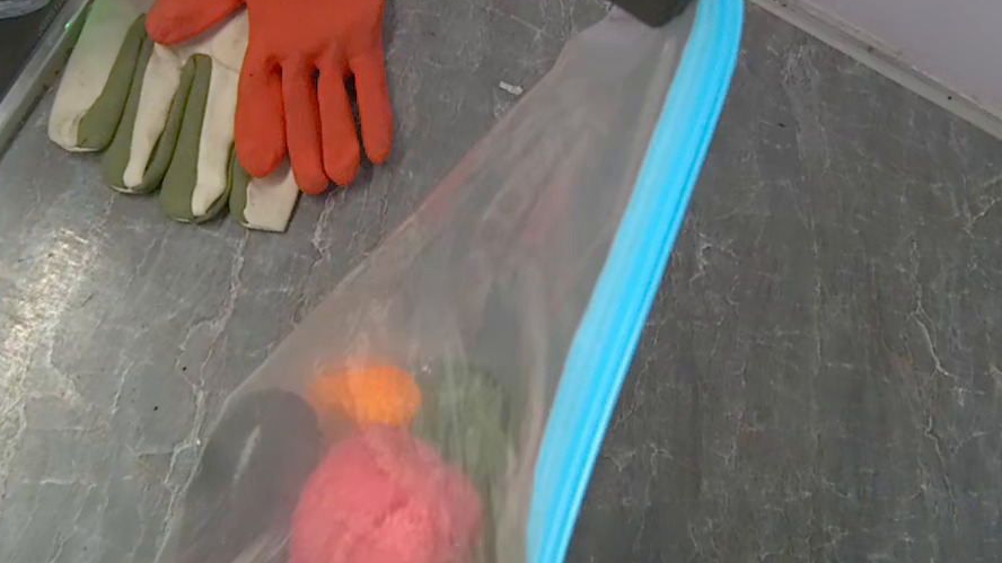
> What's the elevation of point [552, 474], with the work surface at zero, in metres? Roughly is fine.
0.32
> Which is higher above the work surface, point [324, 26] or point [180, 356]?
point [324, 26]
